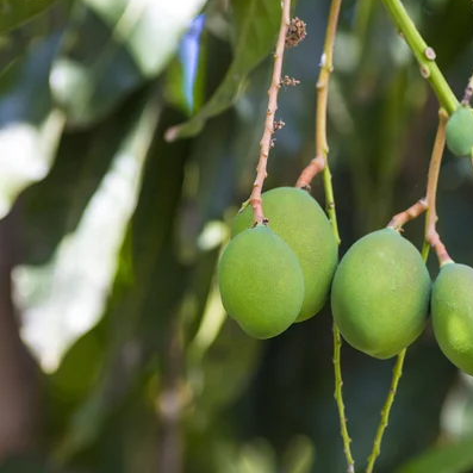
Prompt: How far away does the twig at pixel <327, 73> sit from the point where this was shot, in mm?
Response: Depth: 968 millimeters.

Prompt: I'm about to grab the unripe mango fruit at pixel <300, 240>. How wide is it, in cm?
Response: Around 5.9 centimeters, I'd say.

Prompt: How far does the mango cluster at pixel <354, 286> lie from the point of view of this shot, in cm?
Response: Estimated at 86.0 centimeters.

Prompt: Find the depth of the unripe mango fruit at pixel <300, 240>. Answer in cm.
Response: Close to 88.1 centimeters.

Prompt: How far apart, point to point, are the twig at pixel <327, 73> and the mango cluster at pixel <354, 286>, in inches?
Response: Looks like 6.8 inches.

